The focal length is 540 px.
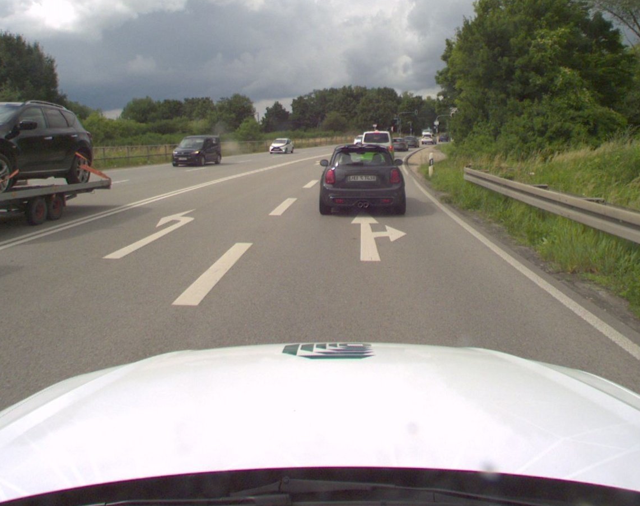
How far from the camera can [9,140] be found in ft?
29.1

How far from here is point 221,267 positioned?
6.72m

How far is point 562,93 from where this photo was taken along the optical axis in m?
24.6

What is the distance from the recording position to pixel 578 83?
2471cm

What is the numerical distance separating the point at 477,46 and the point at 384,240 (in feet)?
71.6

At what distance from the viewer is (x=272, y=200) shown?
44.4 ft

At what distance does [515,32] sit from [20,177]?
24.6 meters

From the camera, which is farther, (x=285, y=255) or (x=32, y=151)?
(x=32, y=151)

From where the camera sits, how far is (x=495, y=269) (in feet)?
21.4

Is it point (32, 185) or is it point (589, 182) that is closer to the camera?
point (32, 185)

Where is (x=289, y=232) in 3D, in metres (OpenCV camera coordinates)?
(-0.51, -0.36, 9.04)

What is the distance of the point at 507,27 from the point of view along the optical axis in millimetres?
26992

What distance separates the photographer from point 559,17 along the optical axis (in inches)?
1000

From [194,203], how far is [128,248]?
5636 millimetres

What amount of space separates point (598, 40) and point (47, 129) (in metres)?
31.4

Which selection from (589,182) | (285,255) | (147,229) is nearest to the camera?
(285,255)

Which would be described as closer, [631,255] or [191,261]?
[631,255]

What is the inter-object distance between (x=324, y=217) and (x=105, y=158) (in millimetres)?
5484

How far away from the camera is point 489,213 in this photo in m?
10.6

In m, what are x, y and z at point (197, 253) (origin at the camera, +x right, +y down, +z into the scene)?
(-1.68, -0.02, 7.61)

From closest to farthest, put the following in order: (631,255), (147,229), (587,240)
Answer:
(631,255) < (587,240) < (147,229)

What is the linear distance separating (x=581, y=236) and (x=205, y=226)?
599 cm

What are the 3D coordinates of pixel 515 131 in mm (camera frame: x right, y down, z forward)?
(8915, -5392, 24123)
